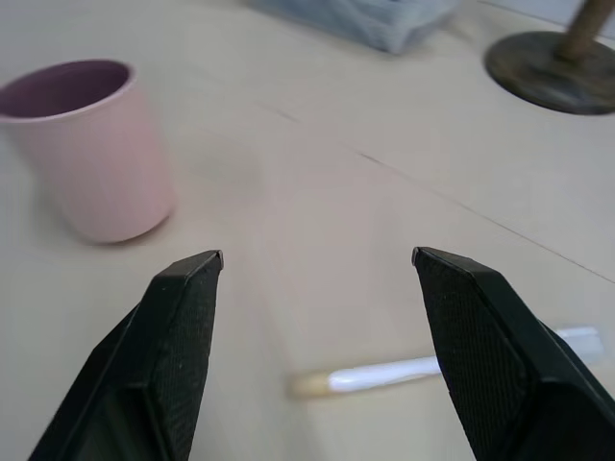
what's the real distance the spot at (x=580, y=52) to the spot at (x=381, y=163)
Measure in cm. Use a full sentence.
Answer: The distance separating the spot at (x=580, y=52) and the spot at (x=381, y=163) is roughly 27.7 cm.
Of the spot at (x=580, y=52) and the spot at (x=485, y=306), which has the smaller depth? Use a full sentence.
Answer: Depth-wise, of the spot at (x=580, y=52) and the spot at (x=485, y=306), the nearer is the spot at (x=485, y=306).
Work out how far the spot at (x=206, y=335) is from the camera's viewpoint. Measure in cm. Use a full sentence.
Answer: The picture puts the spot at (x=206, y=335) at a depth of 8.7 cm.
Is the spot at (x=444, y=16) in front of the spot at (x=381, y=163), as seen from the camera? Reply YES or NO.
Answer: NO
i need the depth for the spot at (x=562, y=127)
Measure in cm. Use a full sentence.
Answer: Relative to the camera, the spot at (x=562, y=127) sits at a depth of 35.8 cm.
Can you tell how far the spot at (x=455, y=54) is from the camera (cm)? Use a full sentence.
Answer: The z-distance from the camera to the spot at (x=455, y=54) is 44.0 cm.
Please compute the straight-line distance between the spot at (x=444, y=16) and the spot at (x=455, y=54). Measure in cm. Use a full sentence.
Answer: The distance separating the spot at (x=444, y=16) and the spot at (x=455, y=54) is roughly 4.9 cm.
